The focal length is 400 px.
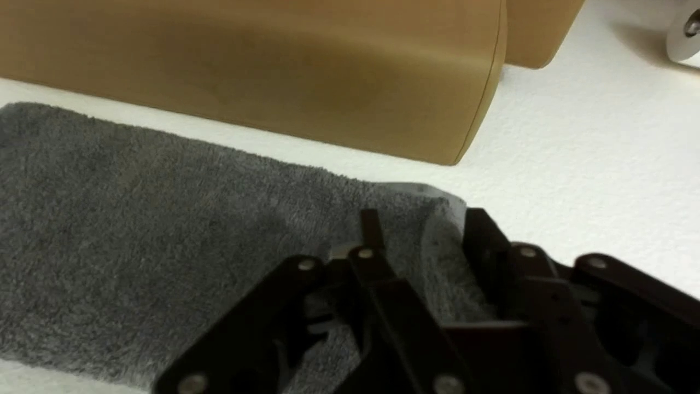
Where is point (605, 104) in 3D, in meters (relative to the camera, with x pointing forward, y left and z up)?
(0.563, -0.353, 0.131)

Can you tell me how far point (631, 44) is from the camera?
27.65 inches

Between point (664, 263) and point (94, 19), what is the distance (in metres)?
0.57

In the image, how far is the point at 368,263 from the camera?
122mm

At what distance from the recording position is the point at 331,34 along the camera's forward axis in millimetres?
335

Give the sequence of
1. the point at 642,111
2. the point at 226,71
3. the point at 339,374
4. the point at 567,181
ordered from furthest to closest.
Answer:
the point at 642,111
the point at 567,181
the point at 226,71
the point at 339,374

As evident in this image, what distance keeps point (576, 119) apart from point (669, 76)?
10.08 inches

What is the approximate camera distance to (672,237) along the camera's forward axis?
0.41 metres

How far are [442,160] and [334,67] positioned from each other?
150mm

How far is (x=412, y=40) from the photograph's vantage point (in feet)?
1.11

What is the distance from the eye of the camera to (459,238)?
0.19 m

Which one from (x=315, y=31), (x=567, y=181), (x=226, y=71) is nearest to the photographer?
(x=315, y=31)

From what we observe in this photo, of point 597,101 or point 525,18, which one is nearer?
point 525,18

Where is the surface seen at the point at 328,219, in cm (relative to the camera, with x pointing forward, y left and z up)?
(23.2, 1.4, -1.3)

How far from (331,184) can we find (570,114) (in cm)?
43.3

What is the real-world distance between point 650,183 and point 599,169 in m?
0.06

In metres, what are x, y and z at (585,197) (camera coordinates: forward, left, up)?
(0.432, -0.250, 0.000)

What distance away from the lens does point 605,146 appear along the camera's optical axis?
497mm

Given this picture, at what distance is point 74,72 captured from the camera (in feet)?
1.29

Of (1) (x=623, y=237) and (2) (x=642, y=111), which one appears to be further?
(2) (x=642, y=111)

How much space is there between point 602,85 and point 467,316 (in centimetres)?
59.2

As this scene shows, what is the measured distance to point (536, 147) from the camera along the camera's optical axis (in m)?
0.48

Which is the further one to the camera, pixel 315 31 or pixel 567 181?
pixel 567 181
